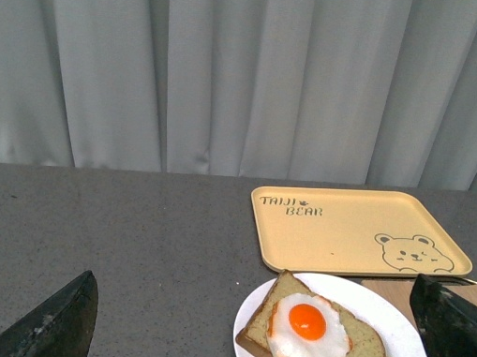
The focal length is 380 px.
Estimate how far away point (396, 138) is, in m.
0.711
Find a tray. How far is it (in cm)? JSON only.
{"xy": [339, 231], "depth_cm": 61.1}
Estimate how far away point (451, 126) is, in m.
0.703
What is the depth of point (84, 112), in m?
0.685
